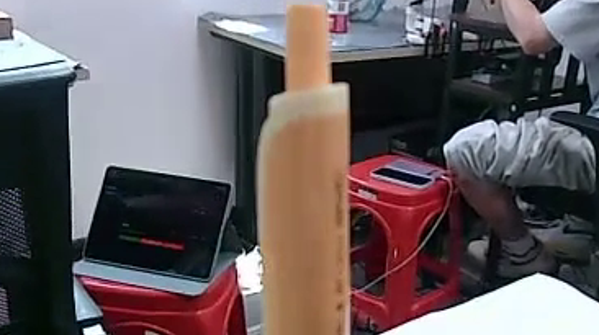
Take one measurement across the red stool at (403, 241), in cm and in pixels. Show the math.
True span ≈ 26.4 cm
Opposite edges: (367, 243), (460, 240)
Span in the image = √((460 − 367)² + (243 − 240)²) = 93 px
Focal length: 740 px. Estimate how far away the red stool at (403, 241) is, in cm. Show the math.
Distance = focal length × true span / span in the image = 740 × 26.4 / 93 = 210.1 cm
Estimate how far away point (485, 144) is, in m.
1.837
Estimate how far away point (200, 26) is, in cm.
243.4
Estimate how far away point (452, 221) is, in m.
2.065
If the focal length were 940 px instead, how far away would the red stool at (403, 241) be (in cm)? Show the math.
Distance = focal length × true span / span in the image = 940 × 26.4 / 93 = 266.8 cm
